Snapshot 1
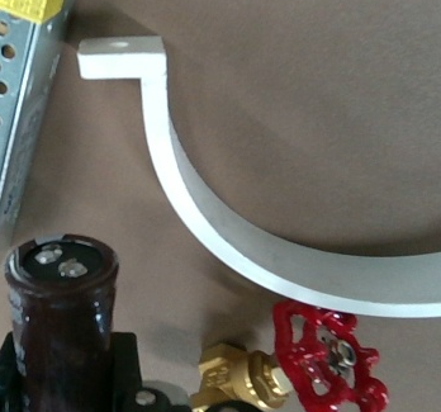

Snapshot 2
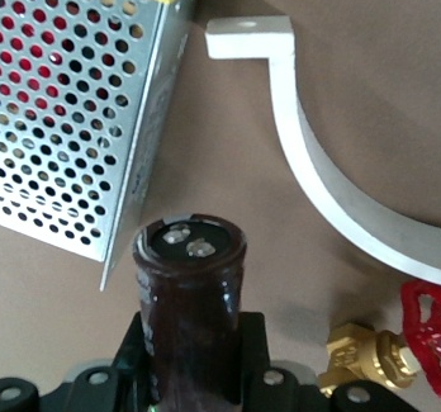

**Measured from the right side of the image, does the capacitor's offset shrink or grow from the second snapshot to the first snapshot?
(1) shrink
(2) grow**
2

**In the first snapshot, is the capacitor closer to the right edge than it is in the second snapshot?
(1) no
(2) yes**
1

